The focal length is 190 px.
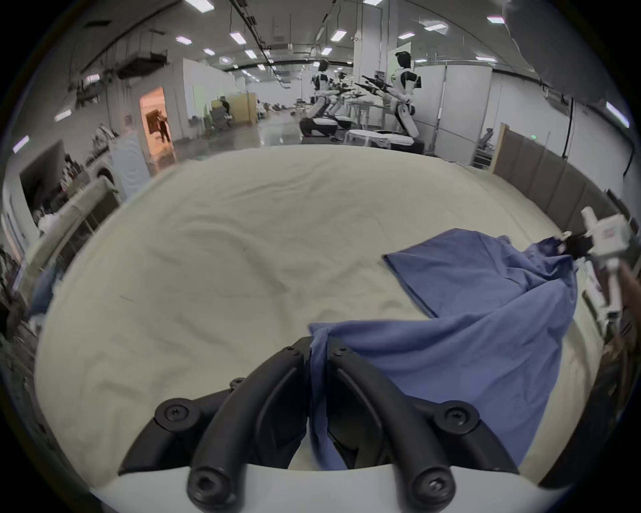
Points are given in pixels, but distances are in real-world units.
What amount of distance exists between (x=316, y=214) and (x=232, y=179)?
30.6 cm

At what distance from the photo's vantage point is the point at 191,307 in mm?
187

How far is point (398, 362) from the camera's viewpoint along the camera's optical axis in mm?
135

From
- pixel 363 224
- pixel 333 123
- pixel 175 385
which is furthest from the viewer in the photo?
pixel 333 123

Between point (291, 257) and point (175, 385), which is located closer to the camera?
point (175, 385)

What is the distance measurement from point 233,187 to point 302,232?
270mm

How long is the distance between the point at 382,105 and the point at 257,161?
337.6 centimetres

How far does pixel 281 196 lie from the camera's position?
374 millimetres

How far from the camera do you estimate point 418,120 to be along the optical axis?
2.827m

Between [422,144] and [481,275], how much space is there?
2645 millimetres

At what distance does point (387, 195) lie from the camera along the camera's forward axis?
1.292 ft

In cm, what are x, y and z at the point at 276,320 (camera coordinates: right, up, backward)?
(-4.5, -6.4, -18.4)

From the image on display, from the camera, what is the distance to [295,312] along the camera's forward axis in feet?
0.627

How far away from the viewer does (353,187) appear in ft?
1.364

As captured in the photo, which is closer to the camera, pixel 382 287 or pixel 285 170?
pixel 382 287

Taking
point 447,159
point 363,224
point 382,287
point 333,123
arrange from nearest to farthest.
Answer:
point 382,287 → point 363,224 → point 447,159 → point 333,123

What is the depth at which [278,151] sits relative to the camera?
2.235 ft

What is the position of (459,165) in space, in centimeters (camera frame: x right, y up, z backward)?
(77.0, 51.0, -79.2)

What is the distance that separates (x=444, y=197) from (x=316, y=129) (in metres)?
3.458

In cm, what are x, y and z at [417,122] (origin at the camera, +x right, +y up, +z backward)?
(195.5, 274.2, -289.1)

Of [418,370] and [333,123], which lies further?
[333,123]

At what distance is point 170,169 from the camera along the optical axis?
66.0 centimetres

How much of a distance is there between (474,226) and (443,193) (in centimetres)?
15.8
